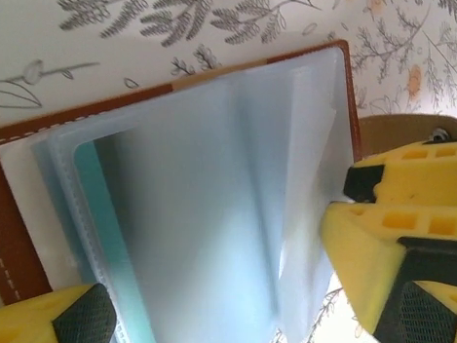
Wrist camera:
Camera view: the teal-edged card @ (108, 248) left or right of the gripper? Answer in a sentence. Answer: For alignment with the teal-edged card @ (108, 248), the direction of travel is left.
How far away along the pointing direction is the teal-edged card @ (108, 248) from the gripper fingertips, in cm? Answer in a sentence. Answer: The teal-edged card @ (108, 248) lies ahead of the gripper tips, along the gripper axis, by 1.4 centimetres.
